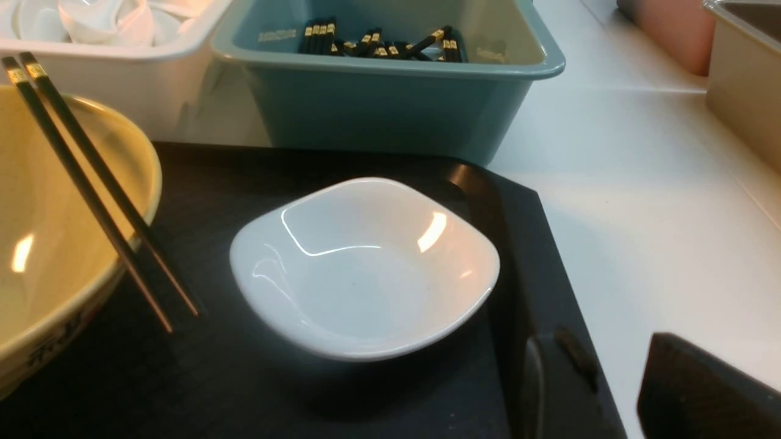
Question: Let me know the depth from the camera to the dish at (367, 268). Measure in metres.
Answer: Close to 0.319 metres.

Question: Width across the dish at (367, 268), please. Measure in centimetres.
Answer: 12.4 centimetres

